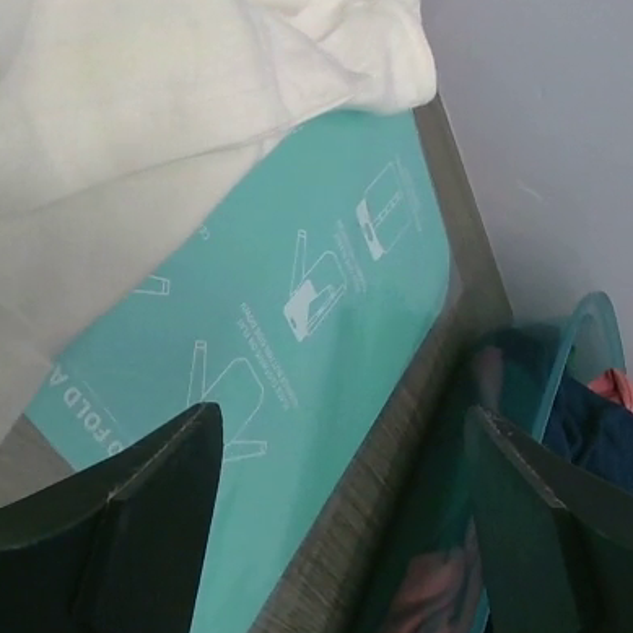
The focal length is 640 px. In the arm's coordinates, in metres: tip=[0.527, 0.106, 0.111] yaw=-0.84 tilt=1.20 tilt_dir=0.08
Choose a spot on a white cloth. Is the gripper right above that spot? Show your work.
White cloth: at (69, 104)
Where the gripper would land: (102, 391)
Gap right in the picture ~ -0.025 m
Gap up in the picture ~ 0.077 m
Picture right, in the arm's axes = (cos(yaw), sin(yaw)) = (cos(-0.84), sin(-0.84)) = (0.667, -0.745)
Picture up, in the arm's axes = (-sin(yaw), cos(yaw)) = (0.745, 0.667)
Move = gap right * picture right + gap up * picture up = -0.025 * (0.667, -0.745) + 0.077 * (0.745, 0.667) = (0.041, 0.070) m
Goal = tip + move = (0.527, 0.106) + (0.041, 0.070) = (0.568, 0.176) m
Length of the move = sqrt(0.041**2 + 0.070**2) = 0.081 m
Lined up (within 0.02 m)? 0.081 >= 0.02, so no
